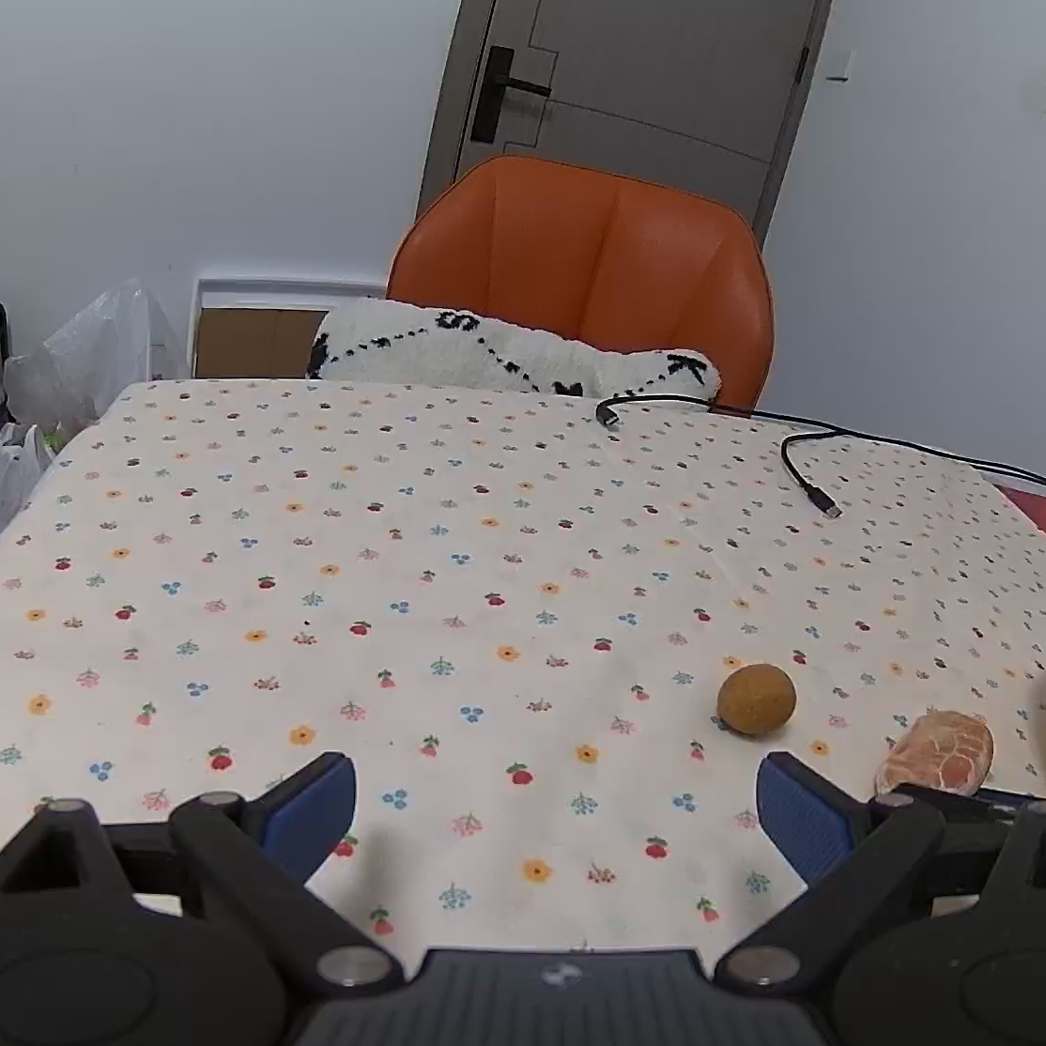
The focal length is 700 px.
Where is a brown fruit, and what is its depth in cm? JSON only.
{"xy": [756, 699], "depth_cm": 23.2}
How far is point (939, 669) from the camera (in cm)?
30.2
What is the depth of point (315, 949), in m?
0.062
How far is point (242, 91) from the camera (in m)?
1.084
